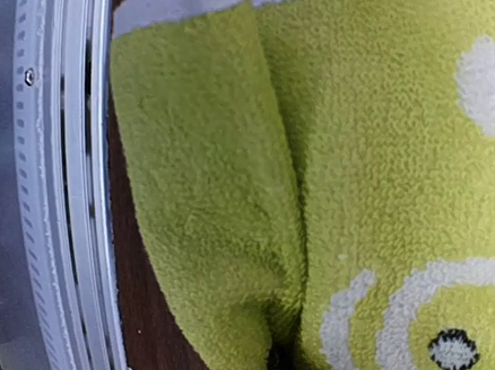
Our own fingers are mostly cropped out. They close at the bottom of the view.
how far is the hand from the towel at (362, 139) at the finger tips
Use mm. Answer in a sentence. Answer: The fingertips are 66 millimetres from the towel at (362, 139).
